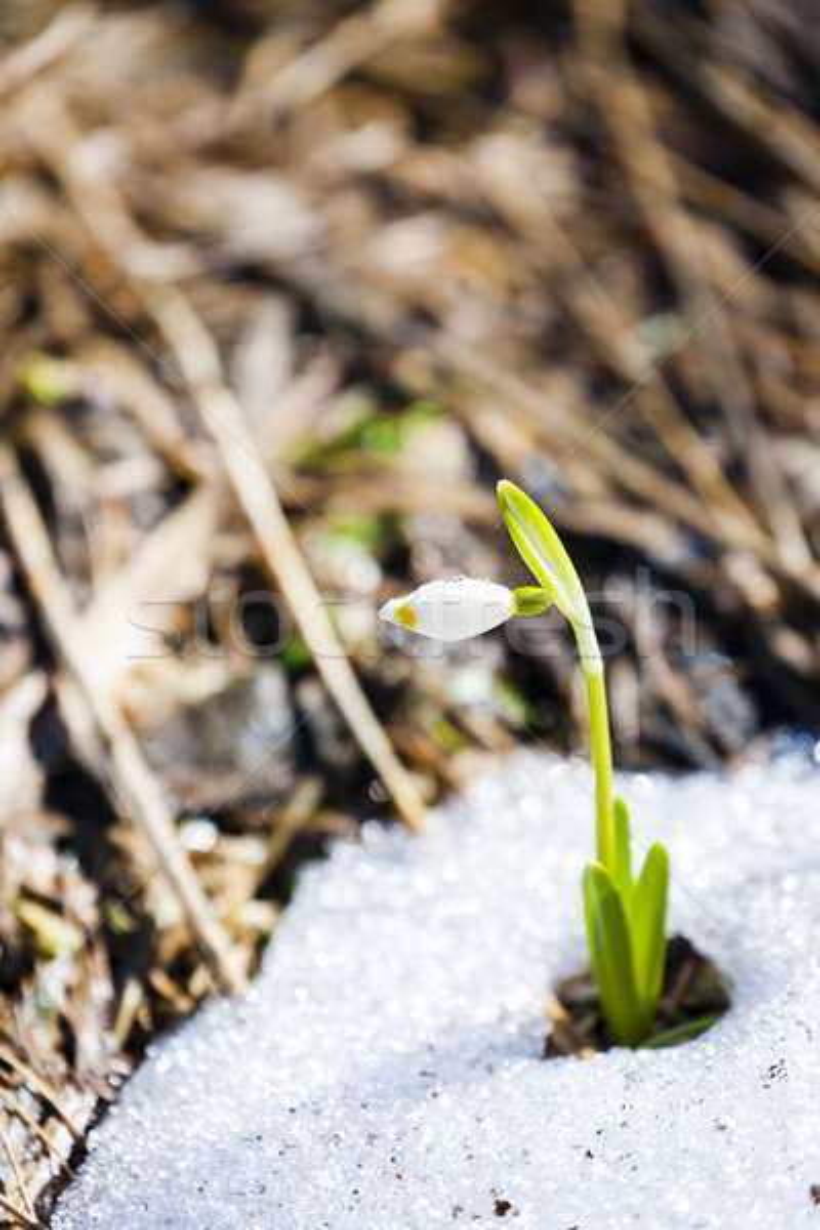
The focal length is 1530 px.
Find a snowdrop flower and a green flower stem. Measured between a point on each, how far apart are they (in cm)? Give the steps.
Snowdrop flower: pixel (454, 607), depth: about 23.8 cm
Green flower stem: pixel (601, 767), depth: about 24.9 cm
Difference in the image plane: about 3.6 cm
Depth difference = 24.9 - 23.8 = 1.1 cm
Distance = sqrt(difference in the image plane^2 + depth difference^2) = sqrt(3.6^2 + 1.1^2) = 3.8 cm
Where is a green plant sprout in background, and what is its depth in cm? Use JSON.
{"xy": [609, 876], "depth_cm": 24.8}
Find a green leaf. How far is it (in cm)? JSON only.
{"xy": [611, 958], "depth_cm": 25.1}
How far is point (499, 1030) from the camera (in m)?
0.266
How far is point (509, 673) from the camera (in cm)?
35.9
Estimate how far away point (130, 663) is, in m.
0.352
